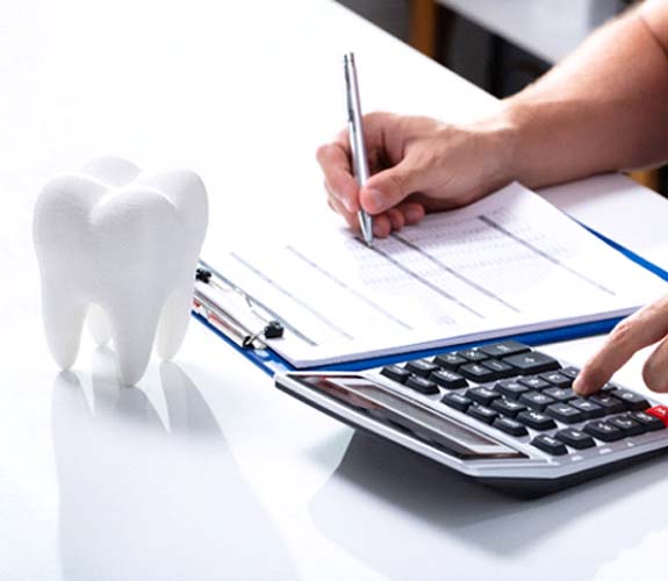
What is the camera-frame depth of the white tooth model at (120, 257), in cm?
111.9
